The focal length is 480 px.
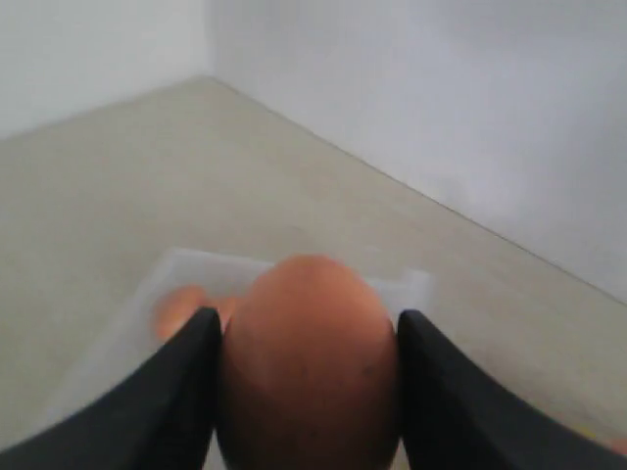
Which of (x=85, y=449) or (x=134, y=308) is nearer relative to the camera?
(x=85, y=449)

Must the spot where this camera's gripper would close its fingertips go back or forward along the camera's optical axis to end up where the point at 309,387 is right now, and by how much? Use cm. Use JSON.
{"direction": "back", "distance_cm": 2.9}

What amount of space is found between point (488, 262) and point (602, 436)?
0.20m

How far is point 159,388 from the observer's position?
0.266 feet

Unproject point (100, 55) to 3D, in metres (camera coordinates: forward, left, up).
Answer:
(0.733, 0.318, 0.240)

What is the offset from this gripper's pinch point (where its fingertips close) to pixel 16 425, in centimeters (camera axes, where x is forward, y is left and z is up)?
(27.6, 24.0, -14.0)

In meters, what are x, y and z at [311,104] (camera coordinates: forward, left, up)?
(0.727, 0.001, 0.166)

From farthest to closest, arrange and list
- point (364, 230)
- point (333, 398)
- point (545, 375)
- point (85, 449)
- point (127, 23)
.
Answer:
point (127, 23) → point (364, 230) → point (545, 375) → point (333, 398) → point (85, 449)

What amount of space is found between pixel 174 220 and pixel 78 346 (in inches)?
7.67

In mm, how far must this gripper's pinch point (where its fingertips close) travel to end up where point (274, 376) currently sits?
28

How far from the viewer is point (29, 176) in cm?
68.4

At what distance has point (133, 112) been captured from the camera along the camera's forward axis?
2.758 ft

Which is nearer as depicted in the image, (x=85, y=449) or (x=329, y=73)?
(x=85, y=449)

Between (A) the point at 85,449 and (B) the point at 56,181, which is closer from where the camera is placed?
(A) the point at 85,449

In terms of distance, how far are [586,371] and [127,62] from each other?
2.418ft

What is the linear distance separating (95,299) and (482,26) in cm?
47.8

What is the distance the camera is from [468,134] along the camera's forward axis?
21.38 inches

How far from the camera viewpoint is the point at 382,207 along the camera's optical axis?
2.054 ft

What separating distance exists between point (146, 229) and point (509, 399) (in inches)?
22.25

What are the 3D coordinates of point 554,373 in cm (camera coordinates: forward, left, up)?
(43.4, -21.5, -14.1)

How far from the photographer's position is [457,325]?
0.47 metres

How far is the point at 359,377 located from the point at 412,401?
0.65 inches

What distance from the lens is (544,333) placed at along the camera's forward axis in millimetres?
468

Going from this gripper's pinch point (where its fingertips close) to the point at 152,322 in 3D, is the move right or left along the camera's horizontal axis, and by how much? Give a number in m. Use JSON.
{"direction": "left", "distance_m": 0.146}

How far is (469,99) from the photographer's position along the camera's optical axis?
1.715ft

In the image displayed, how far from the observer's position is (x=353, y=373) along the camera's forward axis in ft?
0.31

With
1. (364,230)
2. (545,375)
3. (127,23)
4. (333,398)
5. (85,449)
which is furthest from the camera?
(127,23)
